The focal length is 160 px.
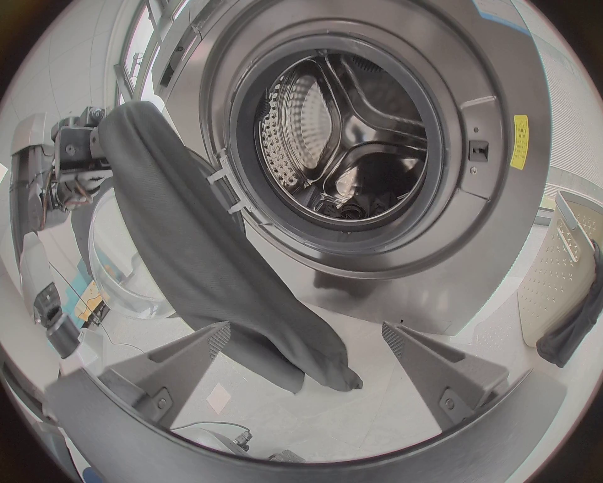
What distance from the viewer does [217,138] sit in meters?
0.253

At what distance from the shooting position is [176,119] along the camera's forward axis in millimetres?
247

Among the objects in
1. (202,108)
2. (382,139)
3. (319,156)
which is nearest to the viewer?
(202,108)

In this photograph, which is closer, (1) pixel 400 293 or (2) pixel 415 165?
(1) pixel 400 293

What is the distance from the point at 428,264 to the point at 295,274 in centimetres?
33.1

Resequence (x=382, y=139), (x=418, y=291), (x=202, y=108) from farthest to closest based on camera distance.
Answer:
(x=382, y=139)
(x=418, y=291)
(x=202, y=108)

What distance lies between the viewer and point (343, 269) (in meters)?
0.333

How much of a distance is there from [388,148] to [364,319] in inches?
19.56

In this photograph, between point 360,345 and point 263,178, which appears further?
point 360,345

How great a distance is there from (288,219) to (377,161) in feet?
1.042

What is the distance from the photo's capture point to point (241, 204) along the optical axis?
1.092ft

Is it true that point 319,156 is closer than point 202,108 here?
No

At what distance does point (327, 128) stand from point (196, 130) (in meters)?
0.342

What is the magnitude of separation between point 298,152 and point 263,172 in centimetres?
25.6

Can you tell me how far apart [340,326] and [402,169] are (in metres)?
0.510

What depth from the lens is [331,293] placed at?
1.426 ft

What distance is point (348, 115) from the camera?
0.352 metres

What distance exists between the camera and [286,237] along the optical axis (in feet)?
1.188

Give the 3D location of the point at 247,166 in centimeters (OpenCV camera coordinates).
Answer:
(-10.3, -14.1, 28.1)

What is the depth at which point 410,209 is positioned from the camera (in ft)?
0.616

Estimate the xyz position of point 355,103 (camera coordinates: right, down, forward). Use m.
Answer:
(0.135, -0.346, 0.322)

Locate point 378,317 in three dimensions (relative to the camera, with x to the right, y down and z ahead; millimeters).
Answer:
(216, 214, 411)

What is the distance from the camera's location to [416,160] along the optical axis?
35.8 cm
